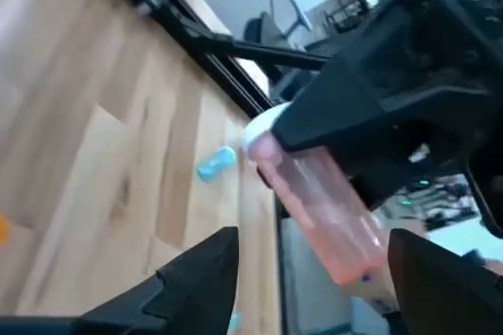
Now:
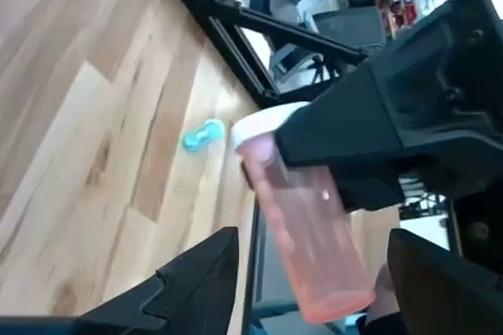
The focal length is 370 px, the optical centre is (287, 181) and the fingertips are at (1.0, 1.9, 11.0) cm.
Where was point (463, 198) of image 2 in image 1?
[474, 157]
